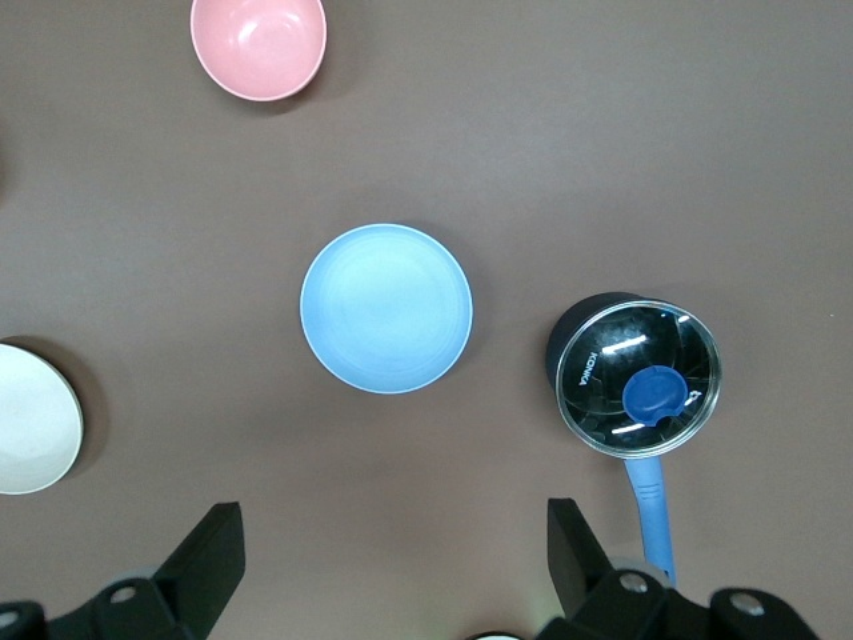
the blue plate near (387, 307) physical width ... 19.8 cm
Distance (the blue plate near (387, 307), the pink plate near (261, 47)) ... 30.9 cm
